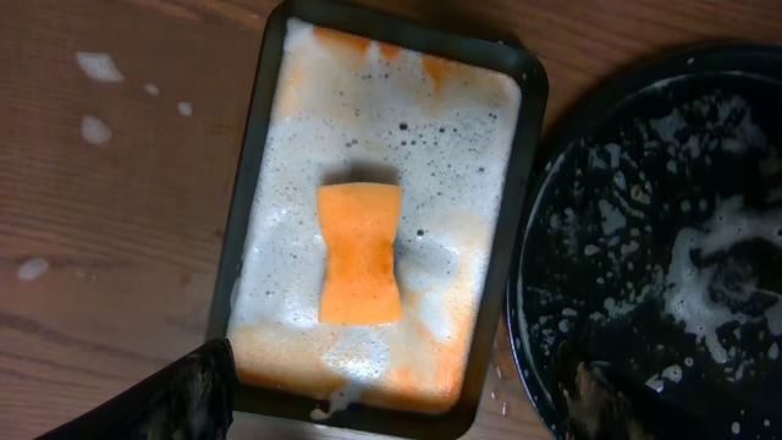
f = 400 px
the orange sponge at 361,254 longest dimension = 10 centimetres
depth order the black tray at 646,245 vs the orange sponge at 361,254 - farther = the black tray
the orange sponge at 361,254 grip opening = 5 centimetres
distance from camera to the rectangular orange-stained tray at 523,183 = 29 centimetres
